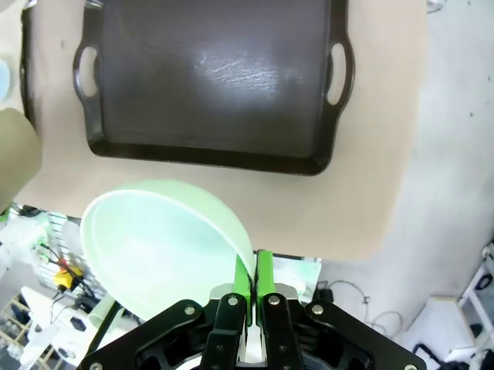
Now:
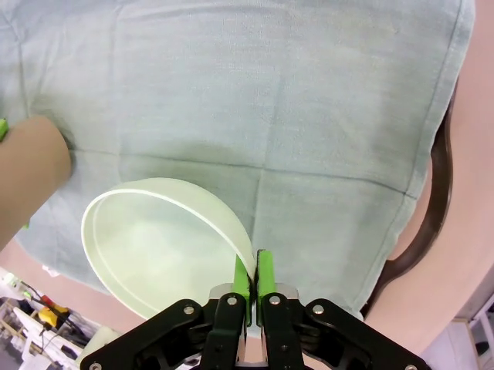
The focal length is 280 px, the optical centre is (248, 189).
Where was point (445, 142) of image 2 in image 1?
[347, 39]
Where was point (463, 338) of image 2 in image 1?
[454, 316]
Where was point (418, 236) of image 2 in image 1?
[345, 83]
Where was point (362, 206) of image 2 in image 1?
[317, 79]
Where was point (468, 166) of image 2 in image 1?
[369, 57]
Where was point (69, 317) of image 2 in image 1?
[84, 280]
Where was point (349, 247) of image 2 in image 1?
[315, 104]
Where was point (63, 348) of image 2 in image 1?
[72, 319]
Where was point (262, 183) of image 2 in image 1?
[268, 69]
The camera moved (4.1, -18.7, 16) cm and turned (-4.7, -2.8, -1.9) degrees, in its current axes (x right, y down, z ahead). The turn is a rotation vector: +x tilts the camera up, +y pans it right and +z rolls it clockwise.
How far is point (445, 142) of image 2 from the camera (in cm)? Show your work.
In image 1: (347, 39)
Lens distortion: too large to triangulate
Depth by eye: about 12.4 cm
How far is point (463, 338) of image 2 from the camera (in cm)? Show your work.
In image 1: (454, 316)
Lens distortion: too large to triangulate
Depth by eye: about 125.5 cm
